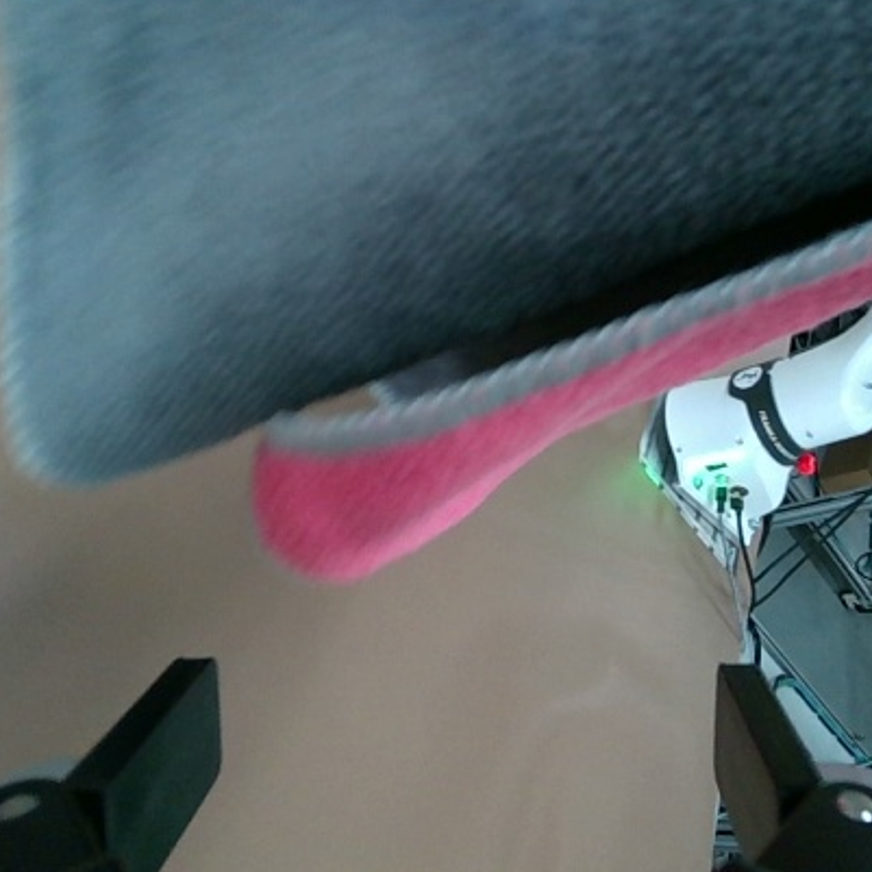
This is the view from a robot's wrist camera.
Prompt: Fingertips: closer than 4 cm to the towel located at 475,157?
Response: No.

